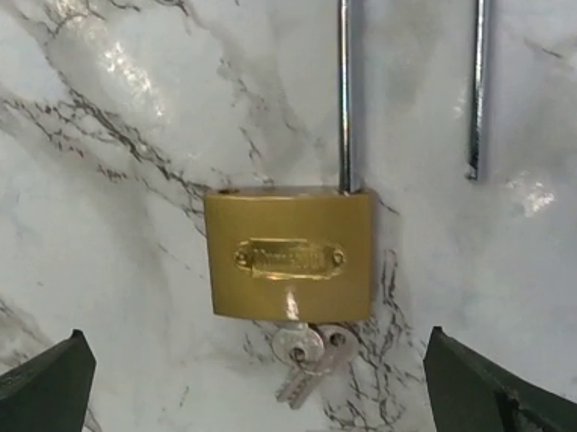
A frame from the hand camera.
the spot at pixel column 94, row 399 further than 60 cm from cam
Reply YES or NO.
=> NO
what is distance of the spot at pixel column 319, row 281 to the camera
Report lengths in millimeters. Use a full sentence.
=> Seen from the camera, the spot at pixel column 319, row 281 lies at a depth of 202 mm.
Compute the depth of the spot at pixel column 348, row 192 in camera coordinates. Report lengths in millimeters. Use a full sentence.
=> In camera coordinates, the spot at pixel column 348, row 192 has a depth of 199 mm.
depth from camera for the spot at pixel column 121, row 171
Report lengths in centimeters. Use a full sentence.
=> The camera sees the spot at pixel column 121, row 171 at a depth of 22.1 cm.
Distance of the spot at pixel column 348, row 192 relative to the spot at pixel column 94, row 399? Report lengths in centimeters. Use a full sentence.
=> A straight line from the spot at pixel column 94, row 399 to the spot at pixel column 348, row 192 would be 14.6 cm long.
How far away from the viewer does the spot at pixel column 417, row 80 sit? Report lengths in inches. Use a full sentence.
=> From the lens, the spot at pixel column 417, row 80 is about 7.6 in away.
